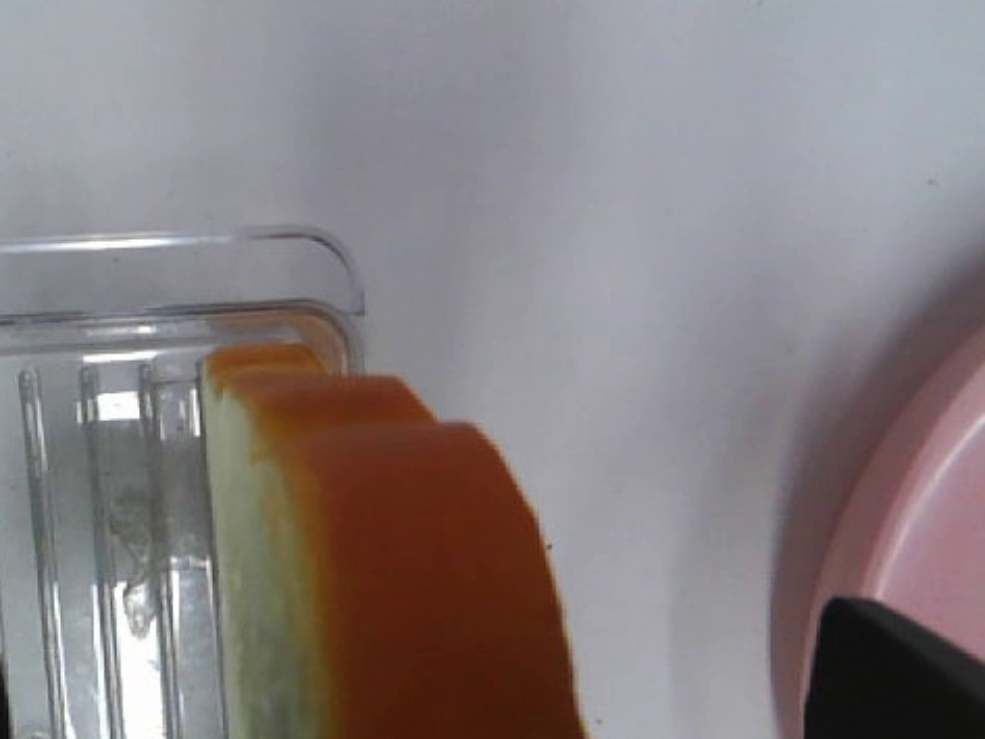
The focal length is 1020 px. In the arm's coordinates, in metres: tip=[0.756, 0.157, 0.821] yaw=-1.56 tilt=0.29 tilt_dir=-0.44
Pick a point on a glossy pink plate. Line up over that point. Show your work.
Glossy pink plate: pixel (958, 521)
Spot straight below the gripper: (405, 677)
Offset right in the picture ~ 0.130 m
Offset up in the picture ~ -0.001 m
Picture right, in the arm's axes = (cos(yaw), sin(yaw)) = (cos(-1.56), sin(-1.56)) = (0.011, -1.000)
Picture up, in the arm's axes = (-sin(yaw), cos(yaw)) = (1.000, 0.011)
Move = offset right * picture right + offset up * picture up = 0.130 * (0.011, -1.000) + (-0.001) * (1.000, 0.011) = (0.000, -0.130) m
New position = tip + move = (0.756, 0.157) + (0.000, -0.130) = (0.756, 0.027) m
Distance to move = sqrt(0.000**2 + (-0.130)**2) = 0.130 m
Already lined up (within 0.02 m)? 0.130 >= 0.02, so no
